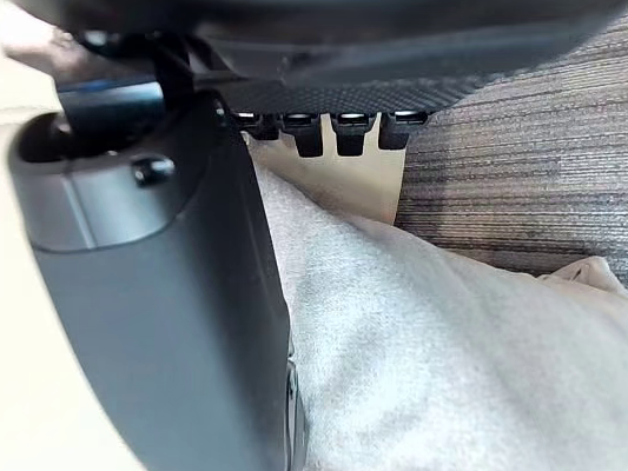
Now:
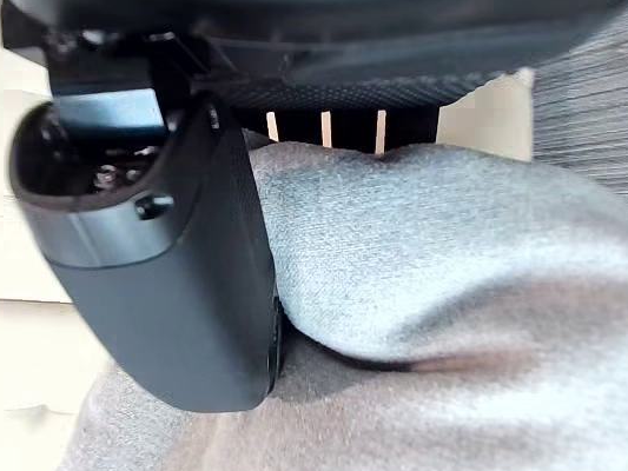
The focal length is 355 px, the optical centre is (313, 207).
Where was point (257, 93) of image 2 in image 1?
on the gripper
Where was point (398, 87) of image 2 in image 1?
on the gripper
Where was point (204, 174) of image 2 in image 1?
on the gripper
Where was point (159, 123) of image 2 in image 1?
moved
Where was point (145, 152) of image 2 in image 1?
moved
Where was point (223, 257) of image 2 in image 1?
on the gripper
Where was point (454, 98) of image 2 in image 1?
on the gripper
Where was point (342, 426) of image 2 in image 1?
out of view
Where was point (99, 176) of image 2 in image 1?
moved
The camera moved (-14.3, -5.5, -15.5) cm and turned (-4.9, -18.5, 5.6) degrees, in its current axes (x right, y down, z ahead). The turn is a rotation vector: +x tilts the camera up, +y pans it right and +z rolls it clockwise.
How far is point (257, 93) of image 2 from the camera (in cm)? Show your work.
Same point in image 1: it moves with the camera, so can't triangulate
Depth by eye ~ 7.8 cm
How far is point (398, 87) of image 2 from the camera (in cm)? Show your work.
Same point in image 1: it moves with the camera, so can't triangulate
Depth by eye ~ 7.6 cm
